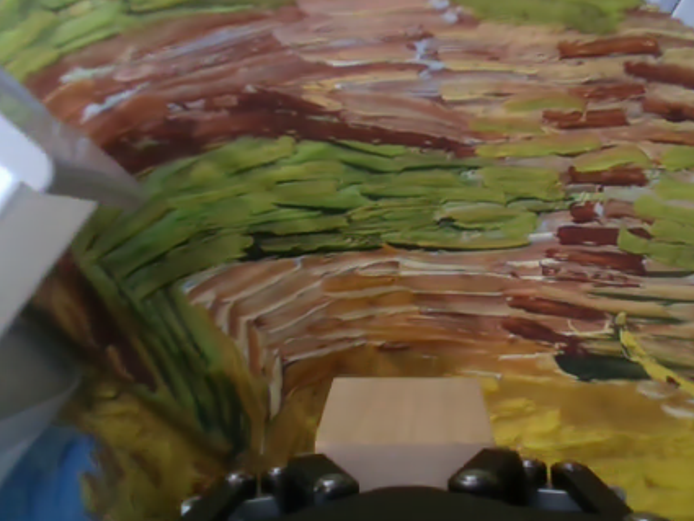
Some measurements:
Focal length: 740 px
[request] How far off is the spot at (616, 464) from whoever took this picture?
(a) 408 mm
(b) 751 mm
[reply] (a)
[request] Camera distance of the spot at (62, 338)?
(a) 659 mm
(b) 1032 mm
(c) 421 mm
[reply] (c)
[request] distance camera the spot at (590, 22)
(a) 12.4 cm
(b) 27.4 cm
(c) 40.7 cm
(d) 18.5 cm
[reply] (c)
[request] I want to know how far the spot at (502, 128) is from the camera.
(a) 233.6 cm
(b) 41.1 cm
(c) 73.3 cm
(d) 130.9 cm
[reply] (b)
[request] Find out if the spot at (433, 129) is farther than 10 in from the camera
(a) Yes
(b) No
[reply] (a)
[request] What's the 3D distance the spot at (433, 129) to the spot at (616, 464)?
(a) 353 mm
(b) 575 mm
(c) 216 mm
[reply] (c)
